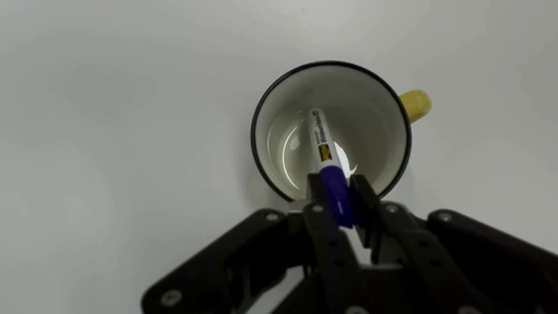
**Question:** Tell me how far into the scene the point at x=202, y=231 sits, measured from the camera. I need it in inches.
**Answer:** About 10.8 inches.

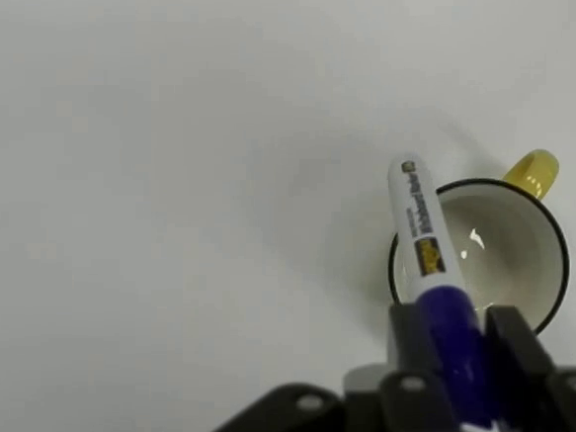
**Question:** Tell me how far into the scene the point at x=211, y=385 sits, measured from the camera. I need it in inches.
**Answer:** About 18.9 inches.

